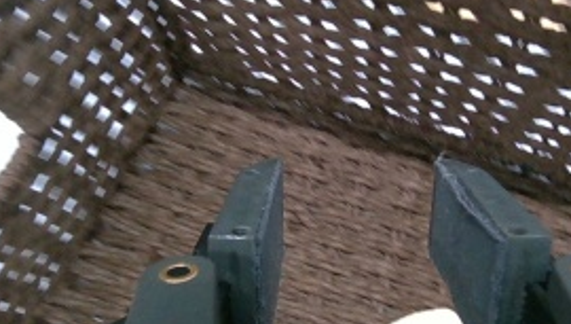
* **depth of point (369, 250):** 0.202 metres
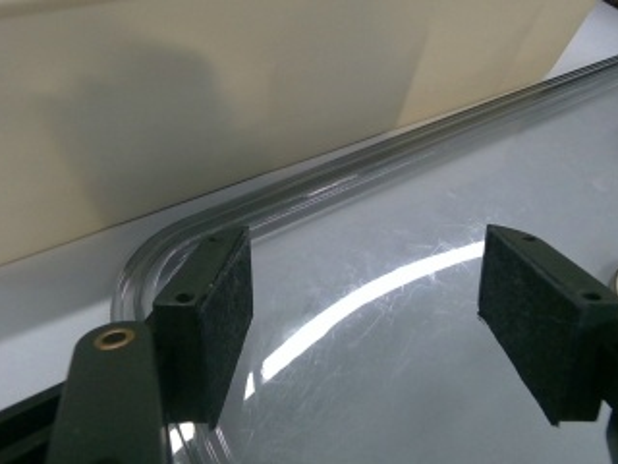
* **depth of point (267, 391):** 0.113 metres
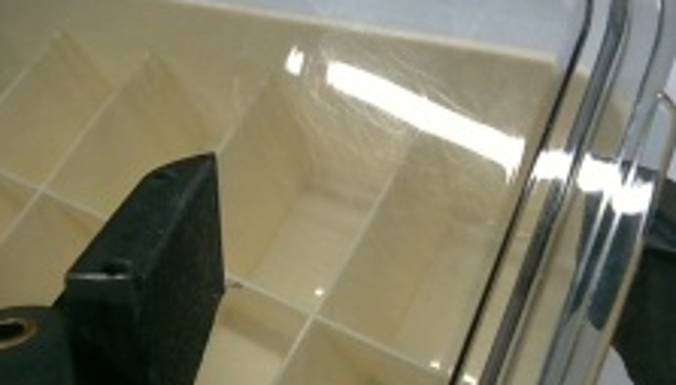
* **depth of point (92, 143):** 0.230 metres
